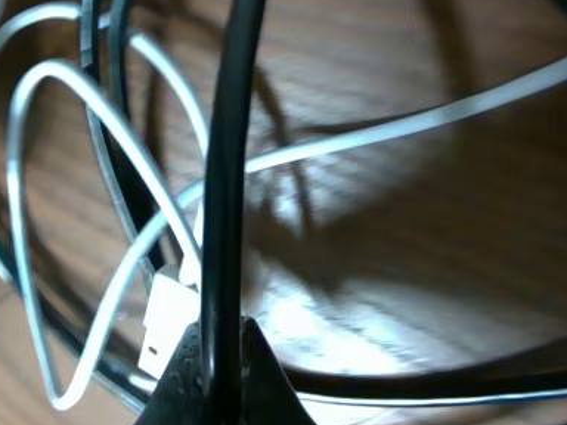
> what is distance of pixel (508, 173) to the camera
Somewhere near 9 centimeters.
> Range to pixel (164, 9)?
Roughly 10 centimeters from the viewpoint.
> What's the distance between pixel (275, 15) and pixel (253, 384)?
Looks like 7 centimeters.
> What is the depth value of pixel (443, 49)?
Looks like 8 centimeters.
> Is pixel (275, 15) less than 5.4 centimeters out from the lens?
No
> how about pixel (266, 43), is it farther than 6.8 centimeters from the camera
Yes
